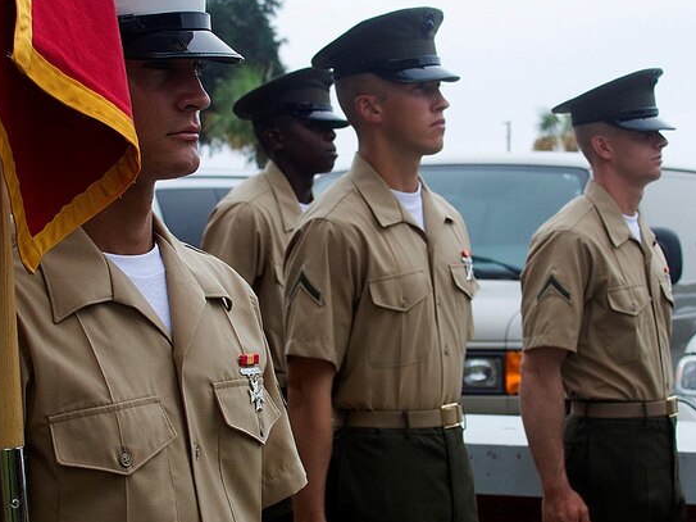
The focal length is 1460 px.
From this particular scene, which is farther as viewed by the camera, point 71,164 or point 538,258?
point 538,258

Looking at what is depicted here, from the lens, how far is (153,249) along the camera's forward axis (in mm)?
2654

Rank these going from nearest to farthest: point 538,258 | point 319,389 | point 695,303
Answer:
point 319,389 < point 538,258 < point 695,303

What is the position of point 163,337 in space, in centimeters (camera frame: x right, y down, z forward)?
(-31, 13, 248)

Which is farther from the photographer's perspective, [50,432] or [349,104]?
[349,104]

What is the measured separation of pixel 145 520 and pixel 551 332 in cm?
262

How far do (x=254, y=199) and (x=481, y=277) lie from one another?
3.18 metres

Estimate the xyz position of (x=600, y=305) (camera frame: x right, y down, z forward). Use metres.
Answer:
(0.85, 0.15, 4.89)

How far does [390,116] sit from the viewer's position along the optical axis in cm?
459

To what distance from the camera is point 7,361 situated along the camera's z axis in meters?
2.17

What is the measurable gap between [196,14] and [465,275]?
2.05m

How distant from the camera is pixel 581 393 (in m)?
4.86

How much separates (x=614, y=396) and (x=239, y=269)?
1.48 metres

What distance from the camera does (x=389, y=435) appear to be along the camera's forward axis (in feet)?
13.8

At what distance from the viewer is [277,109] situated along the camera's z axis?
5861mm

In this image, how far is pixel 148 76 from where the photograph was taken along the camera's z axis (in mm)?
2584

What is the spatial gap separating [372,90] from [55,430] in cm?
252

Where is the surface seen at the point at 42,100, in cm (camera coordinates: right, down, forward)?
(-46, -24, 226)

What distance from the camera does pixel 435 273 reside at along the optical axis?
173 inches

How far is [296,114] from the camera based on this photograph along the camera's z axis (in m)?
5.84

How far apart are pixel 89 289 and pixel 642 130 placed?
3.30 metres

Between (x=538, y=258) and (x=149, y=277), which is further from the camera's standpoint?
(x=538, y=258)

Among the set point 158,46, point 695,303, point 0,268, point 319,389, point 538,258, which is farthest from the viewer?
point 695,303
